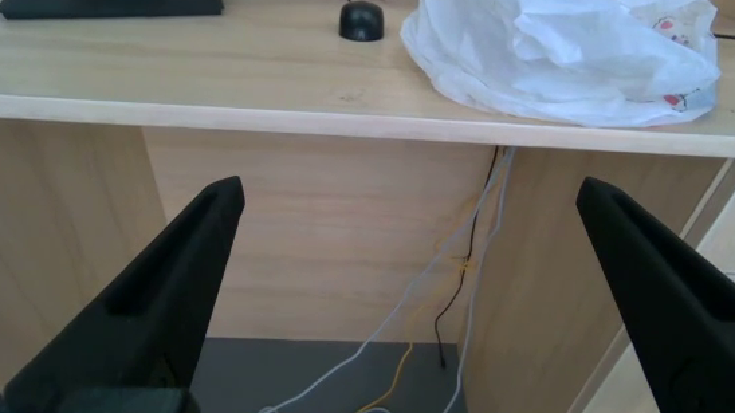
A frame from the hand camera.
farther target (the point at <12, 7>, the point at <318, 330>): the point at <318, 330>
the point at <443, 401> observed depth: 43.1 inches
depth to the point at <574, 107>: 12.2 inches
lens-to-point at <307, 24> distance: 19.9 inches
